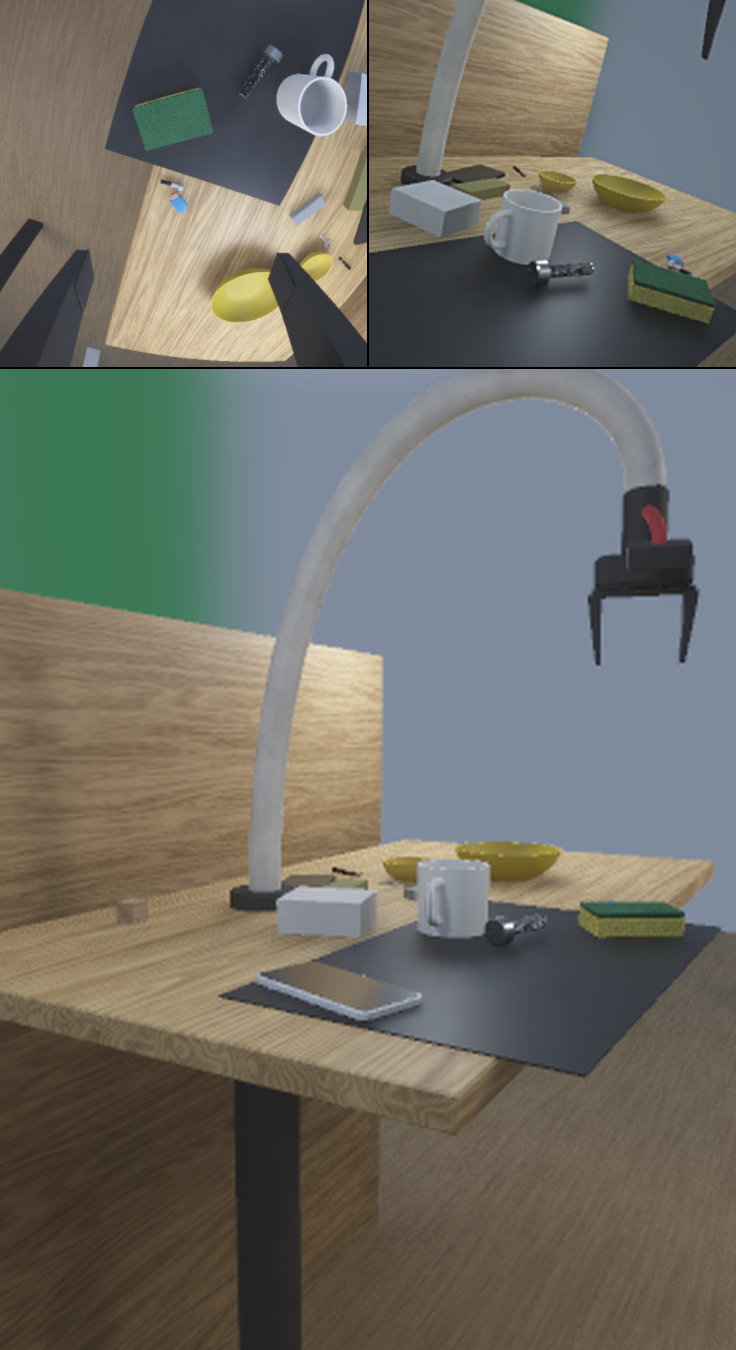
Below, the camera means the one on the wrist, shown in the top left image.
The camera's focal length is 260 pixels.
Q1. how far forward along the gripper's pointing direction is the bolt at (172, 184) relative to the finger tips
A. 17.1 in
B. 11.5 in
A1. B

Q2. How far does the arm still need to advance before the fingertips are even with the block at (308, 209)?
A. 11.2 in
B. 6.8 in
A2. A

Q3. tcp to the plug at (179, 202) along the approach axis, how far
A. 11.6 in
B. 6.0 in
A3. A

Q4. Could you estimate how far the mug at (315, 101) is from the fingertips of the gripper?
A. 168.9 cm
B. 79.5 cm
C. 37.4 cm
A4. C

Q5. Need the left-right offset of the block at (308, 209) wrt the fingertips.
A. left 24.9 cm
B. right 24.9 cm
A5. B

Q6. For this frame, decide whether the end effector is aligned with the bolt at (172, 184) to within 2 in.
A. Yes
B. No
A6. B

